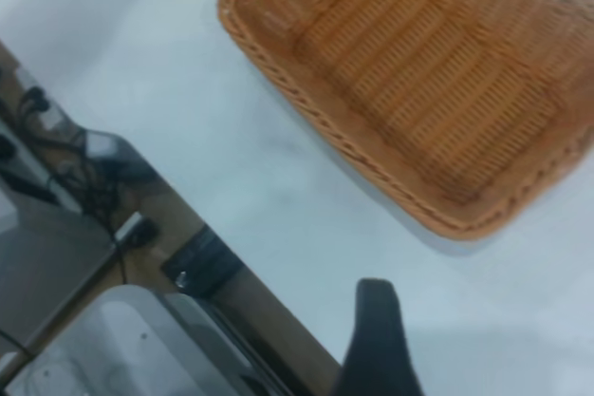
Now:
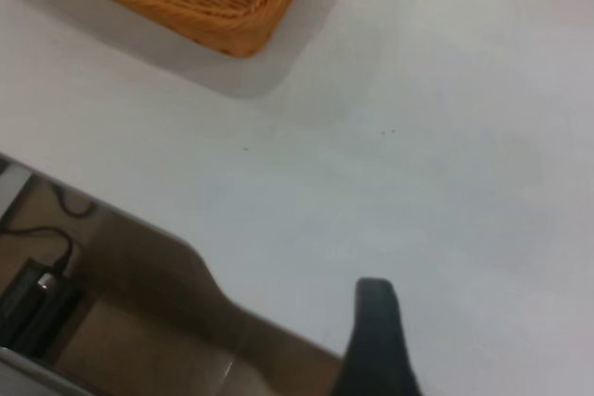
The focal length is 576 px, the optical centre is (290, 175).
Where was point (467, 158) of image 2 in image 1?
out of view
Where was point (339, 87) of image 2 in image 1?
[549, 272]
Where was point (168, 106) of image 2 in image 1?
[372, 241]
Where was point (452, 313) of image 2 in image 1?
out of view
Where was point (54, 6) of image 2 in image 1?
[295, 109]
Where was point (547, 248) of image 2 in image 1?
out of view
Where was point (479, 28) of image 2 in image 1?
out of view
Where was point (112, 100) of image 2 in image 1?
[324, 219]
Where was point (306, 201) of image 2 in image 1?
[480, 384]
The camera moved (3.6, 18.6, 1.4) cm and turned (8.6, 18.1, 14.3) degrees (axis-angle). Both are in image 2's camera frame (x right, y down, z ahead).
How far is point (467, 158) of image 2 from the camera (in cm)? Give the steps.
In image 1: out of view, so can't triangulate
Depth by eye ≈ 45.5 cm
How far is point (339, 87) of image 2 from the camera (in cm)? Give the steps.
In image 1: (549, 272)
Lens distortion: small
Without the rotation = (549, 272) rotated by (-8.6, -18.1, -14.3) degrees = (382, 308)
Shift in y = 308 - 87 = 221 px
Pixels from centre = 308 - 175 = 133 px
Depth = (focal length × move down - pixels from centre × move ahead) / shift = (576 × 18.6 - 133 × 1.4) / 221 = (10713.6 - 186.2) / 221 = 10527.4 / 221 = 47.6 cm
